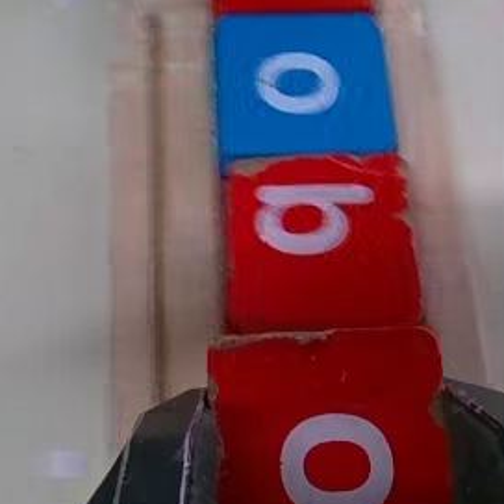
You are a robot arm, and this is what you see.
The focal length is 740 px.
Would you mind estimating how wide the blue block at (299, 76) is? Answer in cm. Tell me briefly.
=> Width-wise, the blue block at (299, 76) comes in at 3.0 cm.
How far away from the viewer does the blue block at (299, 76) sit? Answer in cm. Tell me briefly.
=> The blue block at (299, 76) has a depth from the camera of 12.8 cm.
